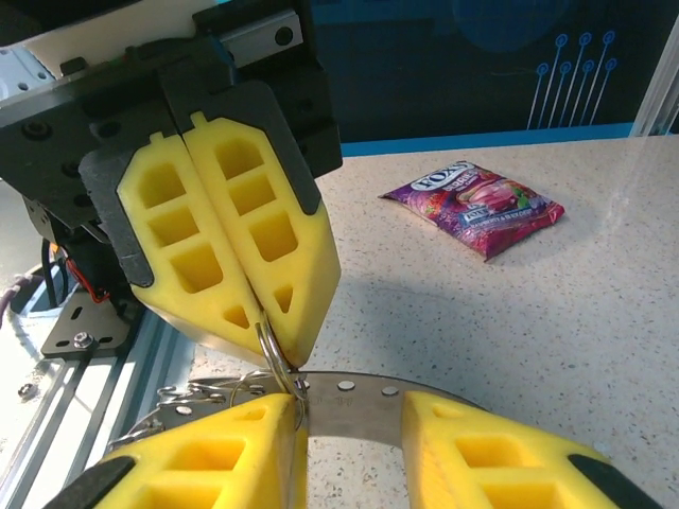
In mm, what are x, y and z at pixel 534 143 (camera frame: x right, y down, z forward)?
(306, -183, 655)

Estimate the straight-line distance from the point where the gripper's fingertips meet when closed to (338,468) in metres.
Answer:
0.198

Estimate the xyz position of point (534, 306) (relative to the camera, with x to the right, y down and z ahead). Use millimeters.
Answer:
(172, 43, 367)

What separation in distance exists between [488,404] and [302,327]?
24.2 centimetres

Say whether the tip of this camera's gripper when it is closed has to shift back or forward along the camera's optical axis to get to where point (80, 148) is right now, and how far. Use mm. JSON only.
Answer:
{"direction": "forward", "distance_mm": 22}

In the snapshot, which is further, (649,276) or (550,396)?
(649,276)

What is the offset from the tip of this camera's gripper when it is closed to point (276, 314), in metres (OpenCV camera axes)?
(-0.017, -0.021, 0.006)

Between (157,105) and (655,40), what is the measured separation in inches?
31.11

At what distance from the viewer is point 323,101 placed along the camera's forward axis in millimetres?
149

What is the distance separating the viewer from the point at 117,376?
1.067 feet

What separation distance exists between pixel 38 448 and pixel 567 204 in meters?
0.559

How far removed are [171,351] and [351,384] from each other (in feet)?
0.964

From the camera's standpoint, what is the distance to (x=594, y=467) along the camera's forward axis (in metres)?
0.061

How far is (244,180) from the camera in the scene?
104 millimetres

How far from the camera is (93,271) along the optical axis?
359mm

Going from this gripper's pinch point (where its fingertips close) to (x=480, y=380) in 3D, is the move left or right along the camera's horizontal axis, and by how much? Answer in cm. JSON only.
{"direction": "right", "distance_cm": 10.3}

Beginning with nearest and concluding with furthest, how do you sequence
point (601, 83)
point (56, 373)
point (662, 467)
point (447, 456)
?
1. point (447, 456)
2. point (662, 467)
3. point (56, 373)
4. point (601, 83)

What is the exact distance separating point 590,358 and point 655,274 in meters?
0.144

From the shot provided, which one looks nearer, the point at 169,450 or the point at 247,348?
the point at 169,450

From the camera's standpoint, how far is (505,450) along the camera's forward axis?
7.1 cm

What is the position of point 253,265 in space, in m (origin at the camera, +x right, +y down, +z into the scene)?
(-0.021, 0.002, 0.100)

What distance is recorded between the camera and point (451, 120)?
0.675 metres

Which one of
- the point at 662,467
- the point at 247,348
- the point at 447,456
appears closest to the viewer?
the point at 447,456

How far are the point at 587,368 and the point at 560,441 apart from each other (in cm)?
29.5

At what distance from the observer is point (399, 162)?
1.962 feet

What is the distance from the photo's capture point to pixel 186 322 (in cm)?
9.8

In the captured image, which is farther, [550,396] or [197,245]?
[550,396]
